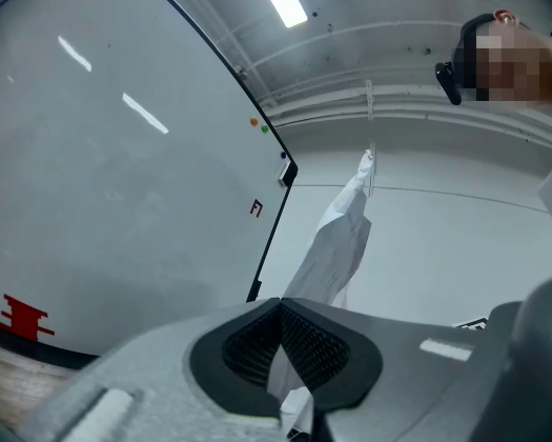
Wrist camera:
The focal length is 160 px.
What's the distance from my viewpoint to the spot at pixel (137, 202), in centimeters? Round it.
Estimated at 28 cm.
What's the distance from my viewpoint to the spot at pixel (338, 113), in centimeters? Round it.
Estimated at 135 cm.
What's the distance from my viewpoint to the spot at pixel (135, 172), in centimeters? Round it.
Estimated at 27 cm.
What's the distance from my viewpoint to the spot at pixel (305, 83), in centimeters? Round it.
Estimated at 158 cm.
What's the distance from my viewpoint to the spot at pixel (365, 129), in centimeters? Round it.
Estimated at 158 cm.
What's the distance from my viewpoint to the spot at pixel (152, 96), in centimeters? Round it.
Estimated at 26 cm.
